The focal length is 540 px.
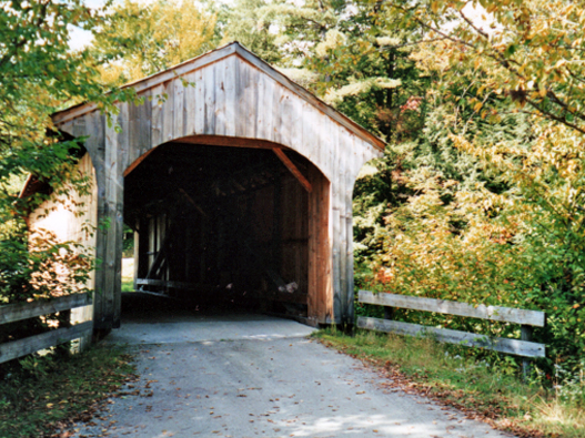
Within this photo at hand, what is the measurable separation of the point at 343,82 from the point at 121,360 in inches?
562

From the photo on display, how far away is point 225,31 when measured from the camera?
2238 centimetres

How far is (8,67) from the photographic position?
4188mm

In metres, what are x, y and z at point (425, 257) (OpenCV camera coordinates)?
(2.00, 0.58, 8.10)

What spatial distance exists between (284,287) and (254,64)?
4880mm

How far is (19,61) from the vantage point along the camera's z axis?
4343 mm

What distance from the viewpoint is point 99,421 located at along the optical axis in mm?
4810

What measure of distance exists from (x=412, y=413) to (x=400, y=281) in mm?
3595

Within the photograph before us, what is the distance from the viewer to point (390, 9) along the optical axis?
466cm

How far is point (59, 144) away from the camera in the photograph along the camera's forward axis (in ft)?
16.5

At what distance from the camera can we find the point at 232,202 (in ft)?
47.9

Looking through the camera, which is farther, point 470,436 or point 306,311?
point 306,311

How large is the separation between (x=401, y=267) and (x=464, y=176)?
881 centimetres

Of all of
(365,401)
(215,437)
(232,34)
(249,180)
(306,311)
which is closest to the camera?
(215,437)

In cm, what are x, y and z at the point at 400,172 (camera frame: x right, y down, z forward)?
(362, -157, 1814)

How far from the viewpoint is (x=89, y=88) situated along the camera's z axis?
16.2ft

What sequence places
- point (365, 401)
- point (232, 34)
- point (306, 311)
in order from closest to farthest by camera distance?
1. point (365, 401)
2. point (306, 311)
3. point (232, 34)

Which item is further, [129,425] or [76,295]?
[76,295]

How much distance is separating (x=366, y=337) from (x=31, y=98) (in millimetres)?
5925

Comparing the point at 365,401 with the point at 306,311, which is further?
the point at 306,311

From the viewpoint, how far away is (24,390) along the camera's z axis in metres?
5.34

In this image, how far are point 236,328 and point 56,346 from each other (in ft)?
11.5

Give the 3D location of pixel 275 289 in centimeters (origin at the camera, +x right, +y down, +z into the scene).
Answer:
(-37, 159, 1207)
